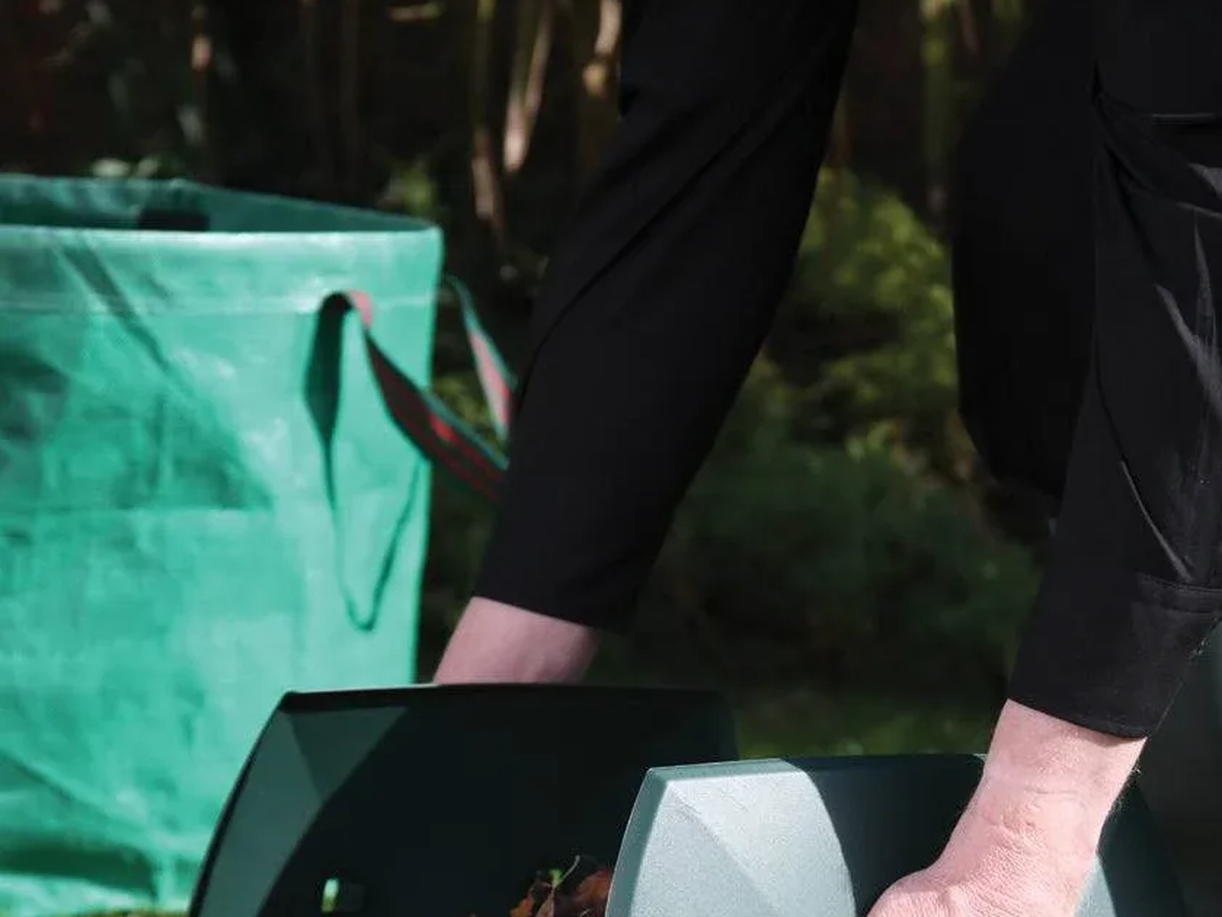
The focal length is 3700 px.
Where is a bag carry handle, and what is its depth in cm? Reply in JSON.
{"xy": [432, 409], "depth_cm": 236.0}
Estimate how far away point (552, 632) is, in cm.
175.8
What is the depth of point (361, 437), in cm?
245.9
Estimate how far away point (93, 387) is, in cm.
234.1
